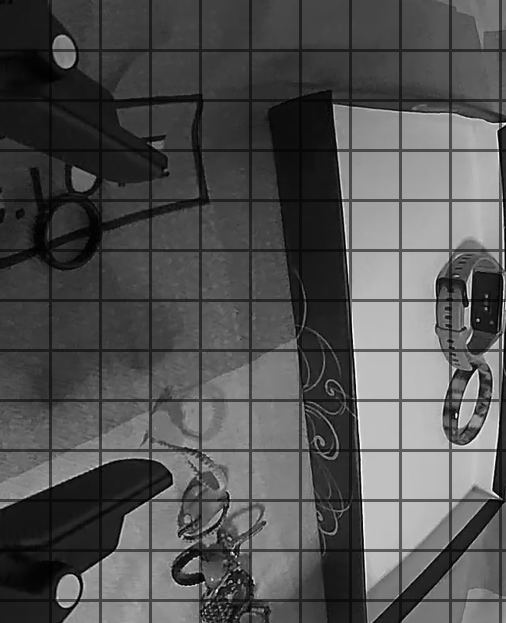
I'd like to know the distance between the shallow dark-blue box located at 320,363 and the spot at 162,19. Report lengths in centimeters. 14.4 cm
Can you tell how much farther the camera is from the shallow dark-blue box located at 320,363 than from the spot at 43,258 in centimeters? 5.9 cm
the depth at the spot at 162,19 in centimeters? 14.1 cm
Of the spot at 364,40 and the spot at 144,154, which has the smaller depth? the spot at 144,154
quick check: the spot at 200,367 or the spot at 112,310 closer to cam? the spot at 112,310
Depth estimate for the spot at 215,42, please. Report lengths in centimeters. 15.5 cm
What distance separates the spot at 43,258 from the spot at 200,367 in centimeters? 6.9 cm
